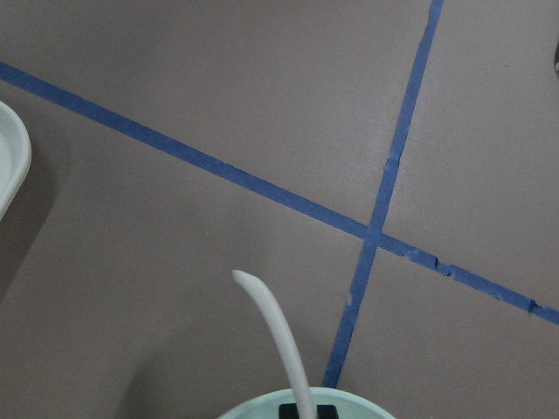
**Is point (491, 72) or is point (166, 369) the farther one from the camera?
1: point (166, 369) 2: point (491, 72)**
2

**Where along the depth axis is point (44, 44), counting from the camera?
1: 15.6 cm 2: 23.8 cm**
2

**How far is point (76, 313) located from point (44, 44)?
1: 23.6 cm 2: 15.7 cm**
2

**What's the spatial distance between point (166, 369) and point (491, 72)?
1: 32.1 cm 2: 21.7 cm**
1

**What's the spatial distance between point (29, 163) and point (113, 228)?
1: 12.2 cm 2: 8.1 cm 3: 5.3 cm**
3

